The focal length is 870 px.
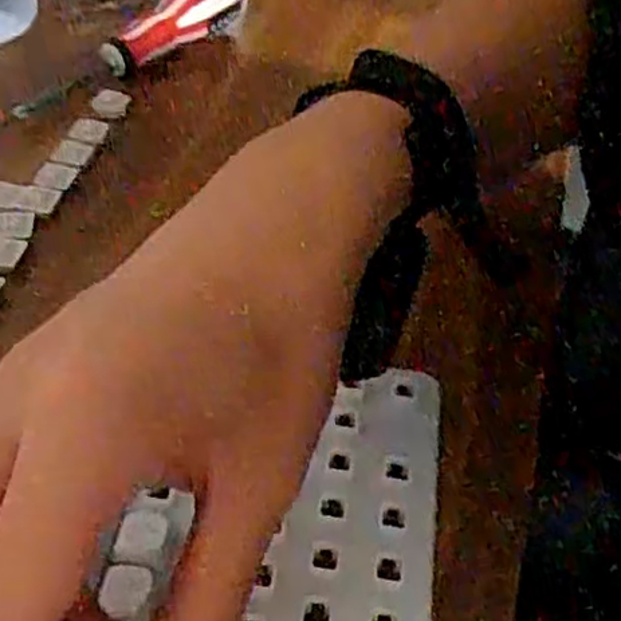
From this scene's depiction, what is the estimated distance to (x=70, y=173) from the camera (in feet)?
1.383

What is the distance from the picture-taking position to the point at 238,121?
541 mm

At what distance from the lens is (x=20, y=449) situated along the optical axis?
0.649 ft

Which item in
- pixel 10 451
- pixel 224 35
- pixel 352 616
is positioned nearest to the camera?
pixel 10 451

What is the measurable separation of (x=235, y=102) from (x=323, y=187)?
1.030ft

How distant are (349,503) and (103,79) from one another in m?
0.301

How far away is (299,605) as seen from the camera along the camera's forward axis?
0.263m

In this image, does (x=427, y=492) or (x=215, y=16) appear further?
(x=215, y=16)

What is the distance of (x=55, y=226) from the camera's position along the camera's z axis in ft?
1.315

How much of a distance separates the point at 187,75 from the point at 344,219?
11.88 inches

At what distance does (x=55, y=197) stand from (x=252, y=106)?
7.40 inches

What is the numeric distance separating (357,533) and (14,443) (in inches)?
4.98

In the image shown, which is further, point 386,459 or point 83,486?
point 386,459

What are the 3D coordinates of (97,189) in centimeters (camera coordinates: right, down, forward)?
(-10.6, -6.0, 42.6)

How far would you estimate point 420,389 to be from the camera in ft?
1.085

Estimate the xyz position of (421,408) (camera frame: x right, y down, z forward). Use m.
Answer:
(0.041, 0.036, 0.322)

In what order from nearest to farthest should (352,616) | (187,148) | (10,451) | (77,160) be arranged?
(10,451), (352,616), (77,160), (187,148)

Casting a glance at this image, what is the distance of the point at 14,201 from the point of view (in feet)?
1.318

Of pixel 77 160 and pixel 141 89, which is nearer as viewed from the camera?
pixel 77 160

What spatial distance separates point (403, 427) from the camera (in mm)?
315

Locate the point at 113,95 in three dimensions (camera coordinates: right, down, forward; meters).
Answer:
(-0.111, -0.120, 0.480)

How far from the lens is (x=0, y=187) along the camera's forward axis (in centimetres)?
40.5

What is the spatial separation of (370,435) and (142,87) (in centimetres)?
28.5
